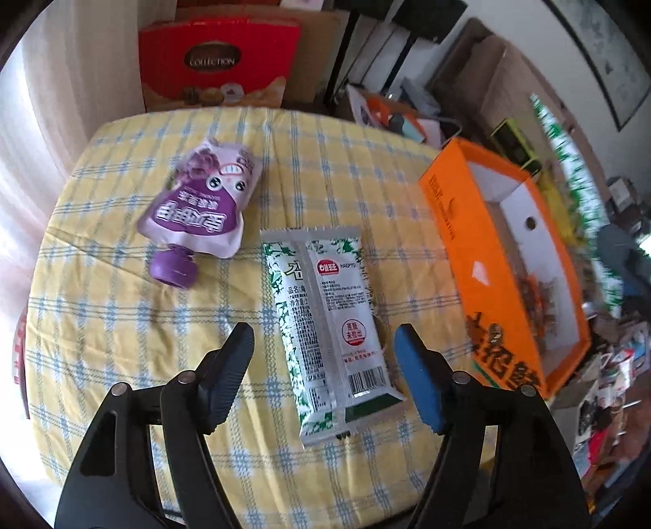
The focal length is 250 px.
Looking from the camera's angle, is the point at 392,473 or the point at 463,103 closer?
the point at 392,473

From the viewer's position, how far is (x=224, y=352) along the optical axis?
0.286 ft

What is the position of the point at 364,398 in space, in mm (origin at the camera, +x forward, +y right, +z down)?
(140, 26, 86)

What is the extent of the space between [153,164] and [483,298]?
314 millimetres

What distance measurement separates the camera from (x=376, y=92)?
2.802 feet

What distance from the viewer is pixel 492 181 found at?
0.258 metres

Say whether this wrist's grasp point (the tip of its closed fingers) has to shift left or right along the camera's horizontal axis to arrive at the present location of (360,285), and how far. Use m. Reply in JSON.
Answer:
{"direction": "right", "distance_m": 0.026}

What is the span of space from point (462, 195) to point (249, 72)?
0.467 metres

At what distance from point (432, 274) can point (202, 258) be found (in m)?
0.190

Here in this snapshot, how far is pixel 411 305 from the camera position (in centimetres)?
19.2

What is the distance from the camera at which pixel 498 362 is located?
6.17 inches

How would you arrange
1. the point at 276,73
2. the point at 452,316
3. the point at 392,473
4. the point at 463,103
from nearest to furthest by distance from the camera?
1. the point at 392,473
2. the point at 452,316
3. the point at 276,73
4. the point at 463,103

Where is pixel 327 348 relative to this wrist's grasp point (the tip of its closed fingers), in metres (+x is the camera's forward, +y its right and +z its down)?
(0.014, 0.003, 0.017)

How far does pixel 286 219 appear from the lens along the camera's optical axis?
0.193 metres

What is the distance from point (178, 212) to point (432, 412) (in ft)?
0.580

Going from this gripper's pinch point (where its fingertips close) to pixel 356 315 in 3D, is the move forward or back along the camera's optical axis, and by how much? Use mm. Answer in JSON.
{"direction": "forward", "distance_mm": 29}

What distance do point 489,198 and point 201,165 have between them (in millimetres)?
351

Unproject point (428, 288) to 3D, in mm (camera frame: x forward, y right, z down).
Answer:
(204, 91, 23)

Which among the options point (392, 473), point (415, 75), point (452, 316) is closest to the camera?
point (392, 473)

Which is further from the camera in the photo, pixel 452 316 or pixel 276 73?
pixel 276 73

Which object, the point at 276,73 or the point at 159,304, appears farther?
the point at 276,73

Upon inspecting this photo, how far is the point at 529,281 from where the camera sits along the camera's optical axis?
0.736 ft

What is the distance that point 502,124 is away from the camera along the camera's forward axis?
17.68 inches

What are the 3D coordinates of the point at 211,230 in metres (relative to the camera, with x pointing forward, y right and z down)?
(0.149, -0.072, -0.020)

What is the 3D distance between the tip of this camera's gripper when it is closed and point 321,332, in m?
0.018

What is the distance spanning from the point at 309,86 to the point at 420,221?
51.5 centimetres

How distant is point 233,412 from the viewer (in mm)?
125
